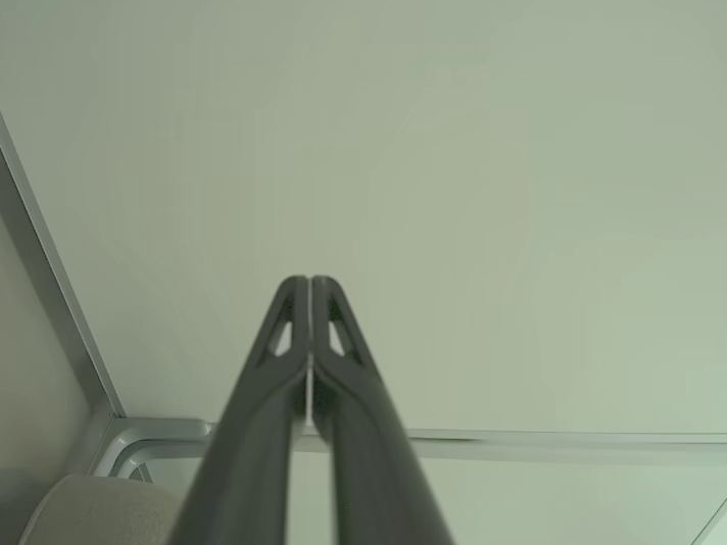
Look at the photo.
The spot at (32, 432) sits 71.3 centimeters from the camera.
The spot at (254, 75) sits 53.4 centimeters from the camera.
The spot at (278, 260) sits 68.0 centimeters from the camera.
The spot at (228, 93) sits 54.4 centimeters from the camera.
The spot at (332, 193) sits 62.2 centimeters from the camera.
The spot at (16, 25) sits 48.8 centimeters from the camera.
